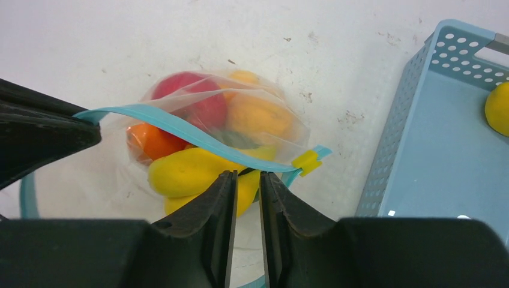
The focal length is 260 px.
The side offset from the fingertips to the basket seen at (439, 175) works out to 256 millimetres right.
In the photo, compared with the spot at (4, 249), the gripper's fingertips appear higher.
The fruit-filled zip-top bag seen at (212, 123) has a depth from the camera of 264 millimetres.
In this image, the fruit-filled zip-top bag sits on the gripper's left.
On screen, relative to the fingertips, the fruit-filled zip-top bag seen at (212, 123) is higher.
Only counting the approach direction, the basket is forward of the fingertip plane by 109 millimetres.
